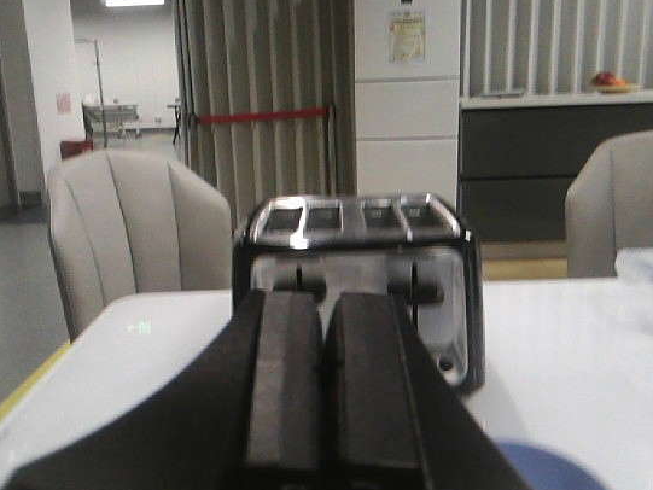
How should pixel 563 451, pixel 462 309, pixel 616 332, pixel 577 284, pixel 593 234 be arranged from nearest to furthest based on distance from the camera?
1. pixel 563 451
2. pixel 462 309
3. pixel 616 332
4. pixel 577 284
5. pixel 593 234

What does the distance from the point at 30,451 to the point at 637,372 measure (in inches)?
24.69

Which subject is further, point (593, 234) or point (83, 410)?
point (593, 234)

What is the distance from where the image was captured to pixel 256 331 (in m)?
0.102

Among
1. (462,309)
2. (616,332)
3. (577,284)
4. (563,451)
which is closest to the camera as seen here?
(563,451)

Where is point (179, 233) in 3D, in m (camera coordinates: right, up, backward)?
(-0.411, 0.033, -1.655)

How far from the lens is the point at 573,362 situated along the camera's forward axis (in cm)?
70.3

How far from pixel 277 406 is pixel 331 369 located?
1.5cm

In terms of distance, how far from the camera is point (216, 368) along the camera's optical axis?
8.9cm

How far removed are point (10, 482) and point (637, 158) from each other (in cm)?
186.0

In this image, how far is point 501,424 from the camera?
1.931 ft

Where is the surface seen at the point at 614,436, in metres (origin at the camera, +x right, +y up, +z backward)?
(0.264, -0.174, -0.561)

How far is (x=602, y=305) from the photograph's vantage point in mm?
859

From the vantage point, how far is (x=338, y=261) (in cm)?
59.1

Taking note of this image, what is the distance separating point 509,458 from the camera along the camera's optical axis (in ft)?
1.528

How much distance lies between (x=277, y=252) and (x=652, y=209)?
1.440m

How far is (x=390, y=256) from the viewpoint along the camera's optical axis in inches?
23.10

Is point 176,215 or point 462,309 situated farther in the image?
point 176,215

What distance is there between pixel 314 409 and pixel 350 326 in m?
0.022

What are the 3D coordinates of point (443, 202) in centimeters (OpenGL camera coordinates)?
(14.7, 5.4, -74.0)

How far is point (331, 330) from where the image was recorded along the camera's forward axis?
10.8cm

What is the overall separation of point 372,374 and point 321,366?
0.44 inches

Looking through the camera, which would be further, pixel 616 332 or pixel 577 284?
pixel 577 284
